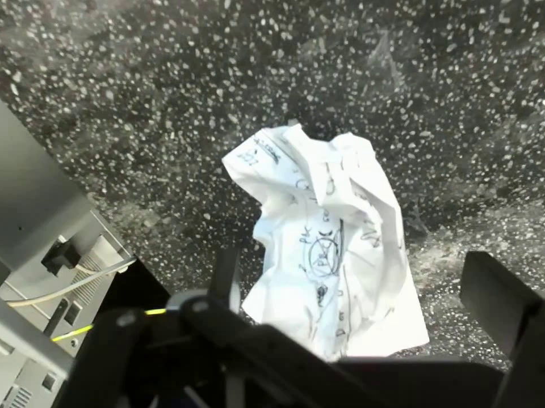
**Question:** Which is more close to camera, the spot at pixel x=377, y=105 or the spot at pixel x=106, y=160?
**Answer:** It's the spot at pixel x=377, y=105.

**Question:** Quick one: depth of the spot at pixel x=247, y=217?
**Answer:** It's 216 mm away.

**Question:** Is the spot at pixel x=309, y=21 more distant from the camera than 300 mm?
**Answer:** No.

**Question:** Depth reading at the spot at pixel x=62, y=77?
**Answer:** Approximately 175 mm.

